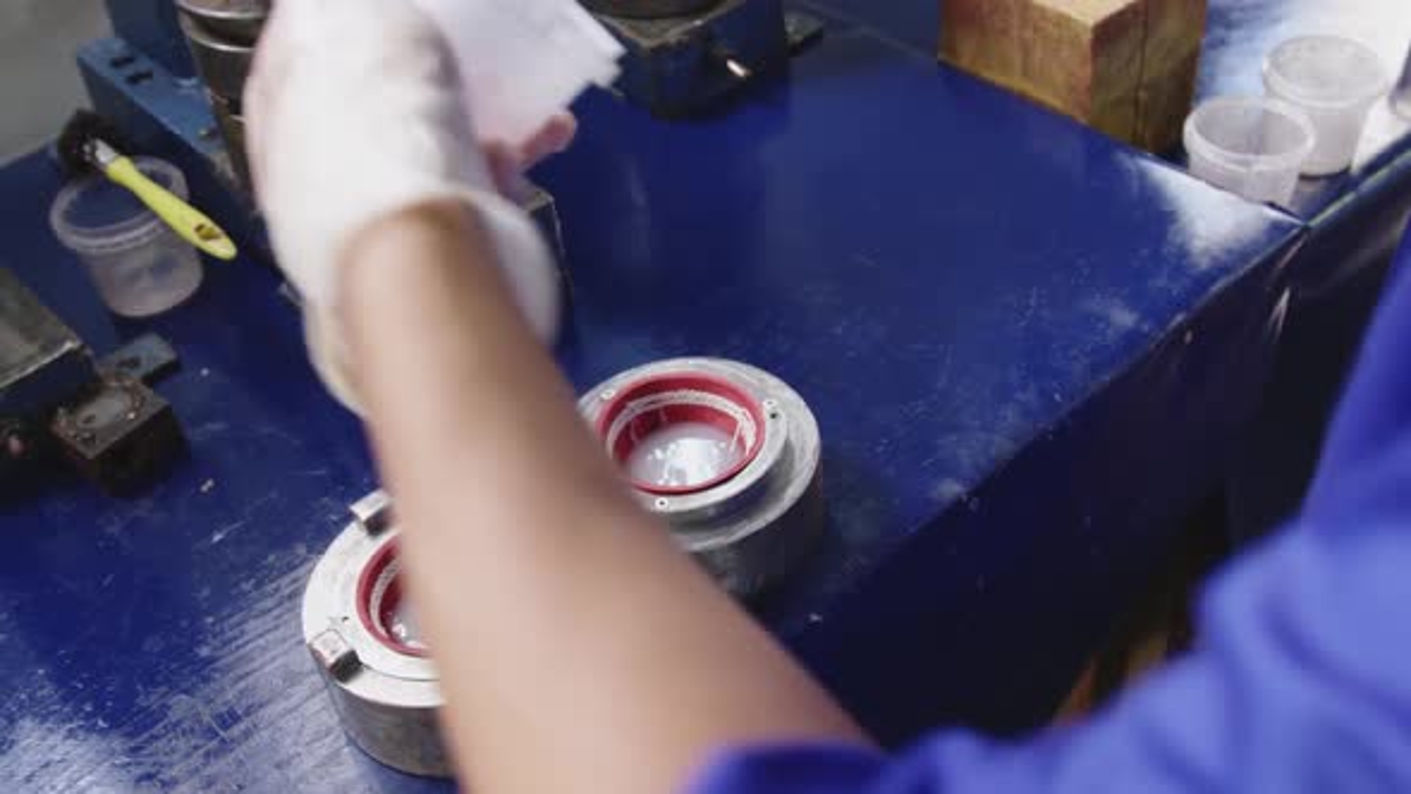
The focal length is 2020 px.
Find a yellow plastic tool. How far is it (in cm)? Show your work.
Position in the image: (163, 204)
Edge pixels: (92, 147), (233, 257)
Size in pixels = √((233 − 92)² + (257 − 147)²) = 179 px
True size ≈ 11.8 cm
Depth = focal length × true size ÷ size in pixels = 2020 × 11.8 ÷ 179 = 133.2 cm
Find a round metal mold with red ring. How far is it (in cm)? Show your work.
Position in the image: (374, 646)
Edge pixels: (355, 505), (405, 771)
Size in pixels = √((405 − 355)² + (771 − 505)²) = 271 px
True size ≈ 14.6 cm
Depth = focal length × true size ÷ size in pixels = 2020 × 14.6 ÷ 271 = 108.8 cm
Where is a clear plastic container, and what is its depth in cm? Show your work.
Position in the image: (127, 242)
Edge pixels: (80, 180), (175, 304)
Size in pixels = √((175 − 80)² + (304 − 180)²) = 156 px
True size ≈ 10.9 cm
Depth = focal length × true size ÷ size in pixels = 2020 × 10.9 ÷ 156 = 141.1 cm
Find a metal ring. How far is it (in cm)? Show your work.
Position in the image: (744, 498)
Edge pixels: (654, 364), (797, 563)
Size in pixels = √((797 − 654)² + (563 − 364)²) = 245 px
True size ≈ 13.5 cm
Depth = focal length × true size ÷ size in pixels = 2020 × 13.5 ÷ 245 = 111.3 cm
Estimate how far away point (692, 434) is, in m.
1.180
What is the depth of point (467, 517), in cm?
86.1
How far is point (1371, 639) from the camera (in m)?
0.755
